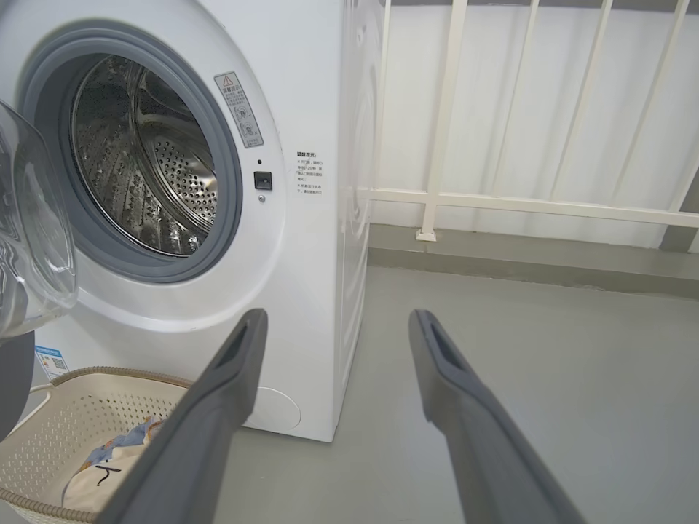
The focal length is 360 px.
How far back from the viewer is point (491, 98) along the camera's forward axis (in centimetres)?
105.7

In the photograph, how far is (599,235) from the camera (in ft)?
4.040

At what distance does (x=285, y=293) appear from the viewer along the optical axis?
45.4 cm

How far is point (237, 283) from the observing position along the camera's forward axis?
479 mm

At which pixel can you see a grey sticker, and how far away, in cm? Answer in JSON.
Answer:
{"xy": [239, 109], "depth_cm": 38.1}

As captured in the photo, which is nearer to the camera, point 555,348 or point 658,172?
point 555,348

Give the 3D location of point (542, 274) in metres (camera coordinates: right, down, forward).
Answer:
(0.570, 0.038, 1.099)

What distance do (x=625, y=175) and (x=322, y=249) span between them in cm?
106.5

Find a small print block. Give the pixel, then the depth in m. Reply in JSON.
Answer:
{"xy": [310, 175], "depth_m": 0.384}

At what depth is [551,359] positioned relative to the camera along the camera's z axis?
805 mm

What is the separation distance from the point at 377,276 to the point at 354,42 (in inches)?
31.57

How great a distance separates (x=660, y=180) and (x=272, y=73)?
4.003ft

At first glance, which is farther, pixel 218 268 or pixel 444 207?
pixel 444 207

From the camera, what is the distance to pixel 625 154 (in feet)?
3.480

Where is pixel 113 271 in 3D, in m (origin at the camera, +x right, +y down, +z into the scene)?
(-0.342, 0.015, 0.498)

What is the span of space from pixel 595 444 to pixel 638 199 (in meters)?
0.828

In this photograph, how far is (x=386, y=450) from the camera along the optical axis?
0.590 m

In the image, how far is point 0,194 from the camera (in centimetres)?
29.8

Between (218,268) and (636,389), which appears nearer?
(218,268)
